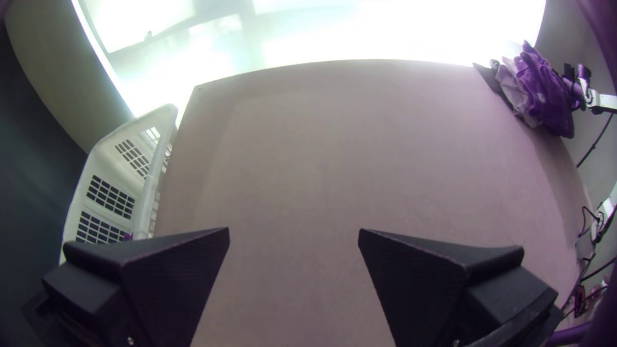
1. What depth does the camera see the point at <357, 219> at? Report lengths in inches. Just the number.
11.5
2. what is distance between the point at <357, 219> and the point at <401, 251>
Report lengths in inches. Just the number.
9.0
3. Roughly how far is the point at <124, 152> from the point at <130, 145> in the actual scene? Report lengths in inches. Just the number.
1.9
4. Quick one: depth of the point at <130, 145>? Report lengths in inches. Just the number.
20.6
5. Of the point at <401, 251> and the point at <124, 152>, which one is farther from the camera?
point at <124, 152>
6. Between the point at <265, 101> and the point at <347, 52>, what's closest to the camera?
point at <265, 101>
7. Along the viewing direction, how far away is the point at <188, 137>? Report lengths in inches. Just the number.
16.7
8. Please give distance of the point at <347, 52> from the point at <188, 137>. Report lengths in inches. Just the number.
21.0
